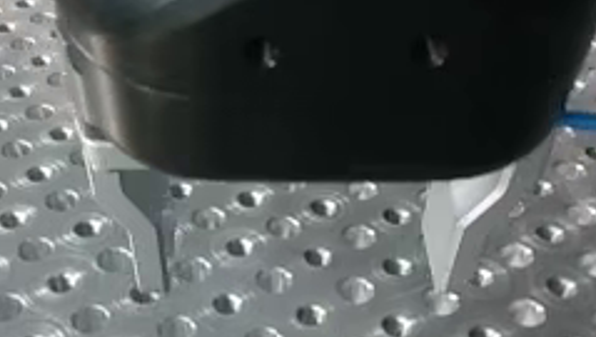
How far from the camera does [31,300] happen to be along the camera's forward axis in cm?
17.1

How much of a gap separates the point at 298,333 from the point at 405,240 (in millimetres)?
44

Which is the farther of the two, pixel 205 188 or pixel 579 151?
pixel 579 151

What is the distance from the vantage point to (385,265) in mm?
191

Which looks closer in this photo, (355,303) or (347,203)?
(355,303)

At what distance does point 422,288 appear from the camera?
0.608ft

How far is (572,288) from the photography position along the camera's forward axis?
0.190 meters

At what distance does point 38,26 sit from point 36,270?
127 millimetres

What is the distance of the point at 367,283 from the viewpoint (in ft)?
0.607

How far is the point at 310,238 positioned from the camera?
0.645ft

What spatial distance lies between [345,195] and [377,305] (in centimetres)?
4.2

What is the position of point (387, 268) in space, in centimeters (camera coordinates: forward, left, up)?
(19.0, -2.3, -2.5)

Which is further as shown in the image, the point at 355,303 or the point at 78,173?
the point at 78,173

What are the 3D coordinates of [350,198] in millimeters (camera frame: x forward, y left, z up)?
(211, -14, -8)

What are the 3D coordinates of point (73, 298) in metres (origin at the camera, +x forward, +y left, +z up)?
(0.173, 0.052, -0.030)

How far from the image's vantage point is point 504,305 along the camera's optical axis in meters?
0.183

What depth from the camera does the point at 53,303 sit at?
17.1 cm

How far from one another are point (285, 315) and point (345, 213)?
0.042 meters

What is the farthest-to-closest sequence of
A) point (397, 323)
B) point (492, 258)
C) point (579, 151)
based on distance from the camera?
point (579, 151) → point (492, 258) → point (397, 323)

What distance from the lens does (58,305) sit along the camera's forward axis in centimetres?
17.0

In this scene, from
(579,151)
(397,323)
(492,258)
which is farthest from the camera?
(579,151)

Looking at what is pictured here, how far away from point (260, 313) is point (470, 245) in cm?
5.0

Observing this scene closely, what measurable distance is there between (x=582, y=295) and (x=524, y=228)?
25 millimetres
